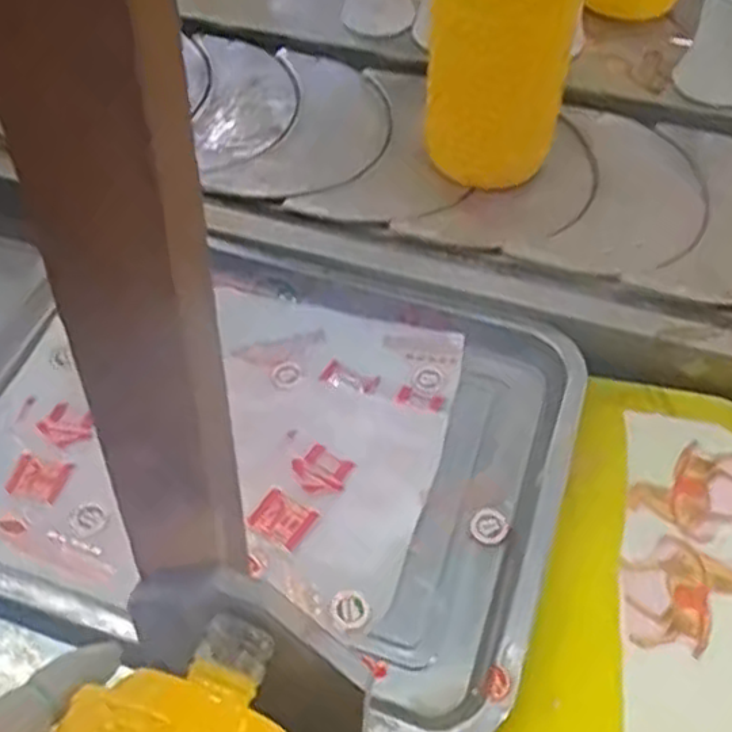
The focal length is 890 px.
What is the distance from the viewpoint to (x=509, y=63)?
1.820 feet

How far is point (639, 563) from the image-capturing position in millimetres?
467

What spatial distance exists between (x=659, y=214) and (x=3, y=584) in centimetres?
46.9

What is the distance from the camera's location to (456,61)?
0.553 meters

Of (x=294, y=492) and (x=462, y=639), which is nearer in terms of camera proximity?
(x=462, y=639)

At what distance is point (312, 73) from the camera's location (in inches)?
27.81

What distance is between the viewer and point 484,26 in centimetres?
53.0

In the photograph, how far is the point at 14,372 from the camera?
1.705 feet

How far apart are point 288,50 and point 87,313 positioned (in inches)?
21.70

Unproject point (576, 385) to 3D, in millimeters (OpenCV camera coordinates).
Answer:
(122, 11, 518)

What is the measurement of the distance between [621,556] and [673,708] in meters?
0.076

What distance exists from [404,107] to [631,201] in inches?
7.31

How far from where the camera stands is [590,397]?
1.684 feet

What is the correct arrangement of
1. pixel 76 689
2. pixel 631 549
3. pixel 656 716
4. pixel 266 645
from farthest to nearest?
pixel 631 549
pixel 656 716
pixel 266 645
pixel 76 689

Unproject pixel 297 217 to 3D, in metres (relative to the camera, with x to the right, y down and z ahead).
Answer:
(-0.047, -0.101, 0.597)

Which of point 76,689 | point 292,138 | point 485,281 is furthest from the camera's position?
point 292,138

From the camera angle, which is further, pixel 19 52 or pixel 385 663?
pixel 385 663

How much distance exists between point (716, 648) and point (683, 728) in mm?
45

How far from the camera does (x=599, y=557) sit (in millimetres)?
461

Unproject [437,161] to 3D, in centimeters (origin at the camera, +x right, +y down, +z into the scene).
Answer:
(4.9, -14.2, 61.2)

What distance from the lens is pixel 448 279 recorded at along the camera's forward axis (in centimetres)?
57.0

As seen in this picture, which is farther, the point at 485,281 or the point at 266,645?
the point at 485,281

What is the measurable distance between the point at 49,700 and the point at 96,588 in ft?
0.501
